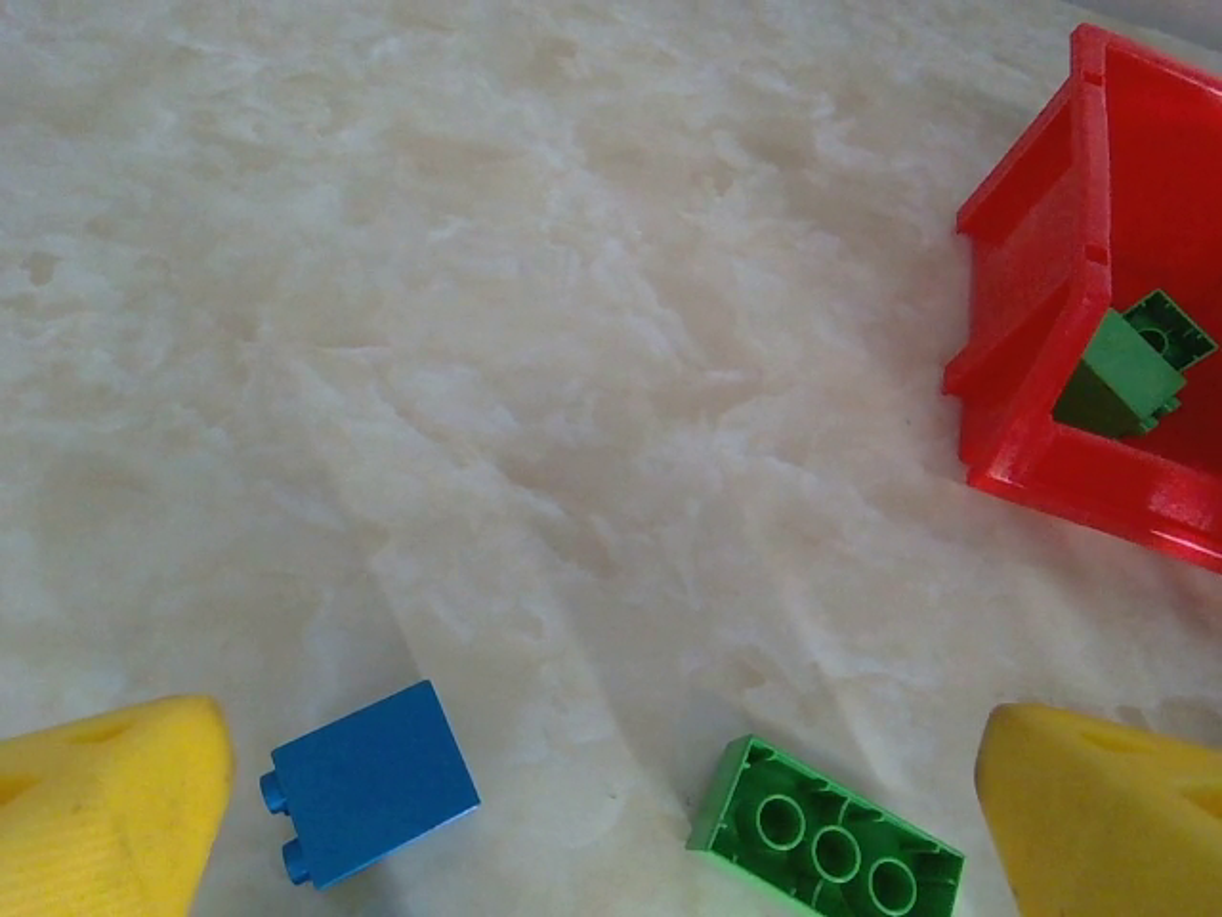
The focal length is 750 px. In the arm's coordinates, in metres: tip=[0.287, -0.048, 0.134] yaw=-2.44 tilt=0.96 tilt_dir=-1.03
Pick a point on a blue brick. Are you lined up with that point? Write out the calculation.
Blue brick: at (373, 780)
Going straight down, the gripper lands at: (503, 805)
Gap right in the image ≈ -0.033 m
Gap up in the image ≈ 0.003 m
Image right, in the arm's axes = (cos(yaw), sin(yaw)) = (cos(-2.44), sin(-2.44)) = (-0.764, -0.645)
Image up, in the arm's axes = (-sin(yaw), cos(yaw)) = (0.645, -0.764)
Move = gap right · image right + gap up · image up = -0.033 · (-0.764, -0.645) + 0.003 · (0.645, -0.764) = (0.027, 0.019) m
Goal = tip + move = (0.287, -0.048) + (0.027, 0.019) = (0.314, -0.029) m
Distance to move = √(0.027² + 0.019²) = 0.033 m
Lined up (within 0.02 m)? 0.033 ≥ 0.02, so no
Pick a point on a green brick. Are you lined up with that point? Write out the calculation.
Green brick: at (825, 841)
Going straight down, the gripper lands at: (503, 805)
Gap right in the image ≈ 0.083 m
Gap up in the image ≈ -0.009 m
Image right, in the arm's axes = (cos(yaw), sin(yaw)) = (cos(-2.44), sin(-2.44)) = (-0.764, -0.645)
Image up, in the arm's axes = (-sin(yaw), cos(yaw)) = (0.645, -0.764)
Move = gap right · image right + gap up · image up = 0.083 · (-0.764, -0.645) + (-0.009) · (0.645, -0.764) = (-0.069, -0.047) m
Goal = tip + move = (0.287, -0.048) + (-0.069, -0.047) = (0.218, -0.095) m
Distance to move = √((-0.069)² + (-0.047)²) = 0.083 m
Lined up (within 0.02 m)? 0.083 ≥ 0.02, so no
